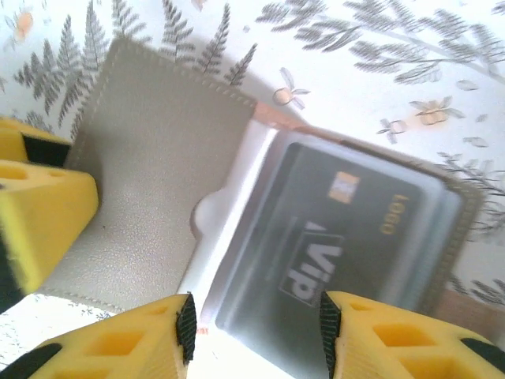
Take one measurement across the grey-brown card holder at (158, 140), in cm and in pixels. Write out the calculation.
Real span ≈ 11.1 cm
Edges: (90, 304), (186, 68)
Apparent span = √((186 − 90)² + (304 − 68)²) = 255 px
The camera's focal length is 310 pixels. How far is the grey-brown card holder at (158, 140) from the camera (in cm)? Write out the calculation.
Depth = focal length × real span ÷ apparent span = 310 × 11.1 ÷ 255 = 13.5 cm
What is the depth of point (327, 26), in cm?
14.1
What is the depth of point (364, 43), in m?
0.136
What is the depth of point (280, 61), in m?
0.146
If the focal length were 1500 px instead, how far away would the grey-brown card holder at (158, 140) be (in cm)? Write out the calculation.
Depth = focal length × real span ÷ apparent span = 1500 × 11.1 ÷ 255 = 65.3 cm
